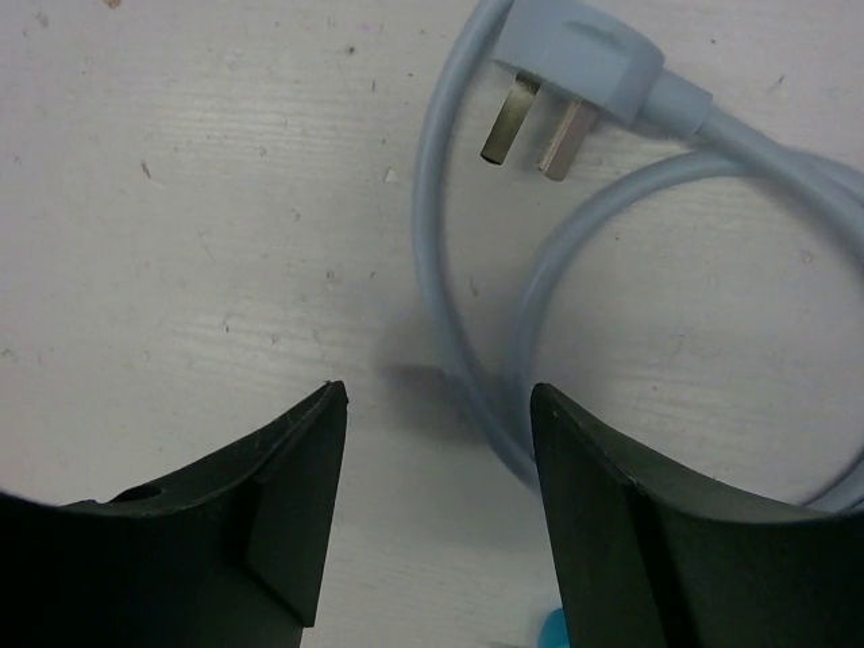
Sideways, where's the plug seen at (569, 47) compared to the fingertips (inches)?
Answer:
Just about 1.1 inches right.
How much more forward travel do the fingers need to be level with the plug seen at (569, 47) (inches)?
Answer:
Around 1.3 inches to go.
